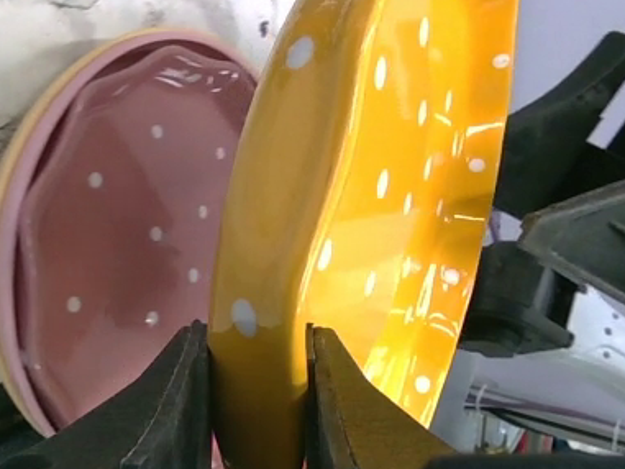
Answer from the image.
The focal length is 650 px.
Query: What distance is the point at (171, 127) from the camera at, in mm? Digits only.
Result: 287
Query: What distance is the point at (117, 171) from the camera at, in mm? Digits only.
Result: 258
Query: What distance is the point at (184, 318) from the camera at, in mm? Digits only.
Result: 293
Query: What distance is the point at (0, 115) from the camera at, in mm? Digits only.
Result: 241
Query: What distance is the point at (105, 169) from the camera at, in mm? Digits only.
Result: 252
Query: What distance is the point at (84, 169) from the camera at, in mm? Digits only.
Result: 242
